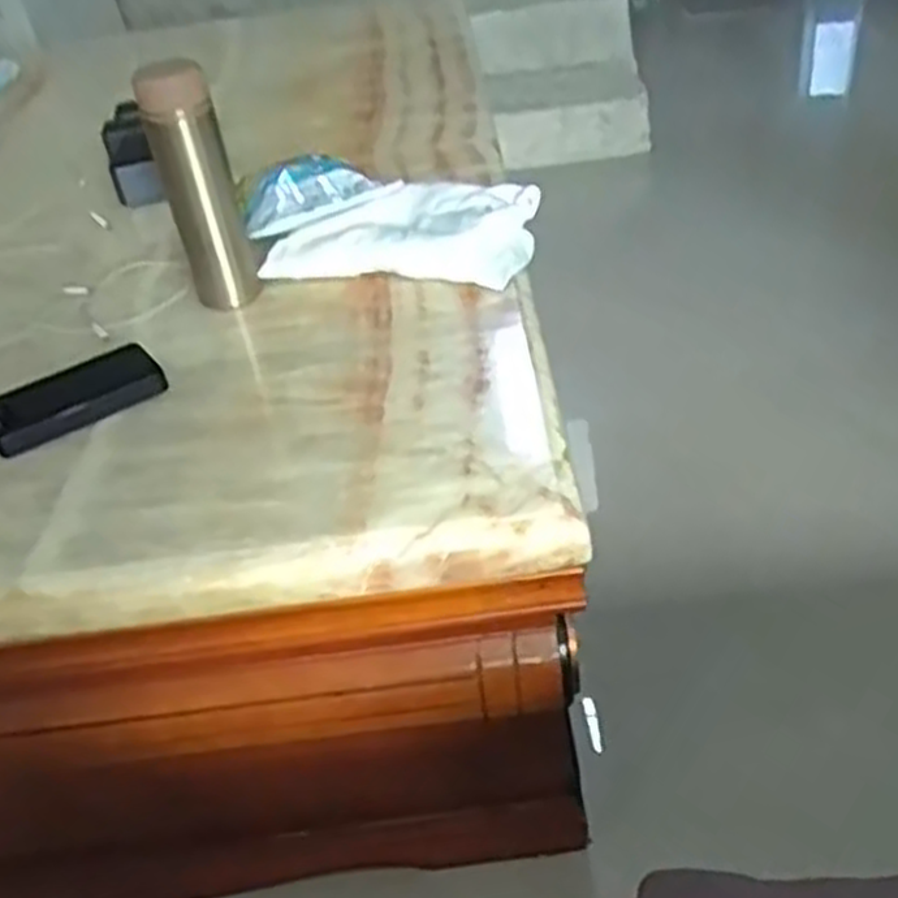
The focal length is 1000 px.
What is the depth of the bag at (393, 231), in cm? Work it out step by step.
Opposite edges: (248, 222), (533, 235)
Actual size ≈ 31.3 cm
Size in pixels = √((533 - 248)² + (235 - 222)²) = 285 px
Distance = focal length × actual size / size in pixels = 1000 × 31.3 / 285 = 109.8 cm
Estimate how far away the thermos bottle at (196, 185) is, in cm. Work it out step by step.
Opposite edges: (164, 59), (235, 309)
Actual size ≈ 24.9 cm
Size in pixels = √((235 - 164)² + (309 - 59)²) = 260 px
Distance = focal length × actual size / size in pixels = 1000 × 24.9 / 260 = 95.8 cm
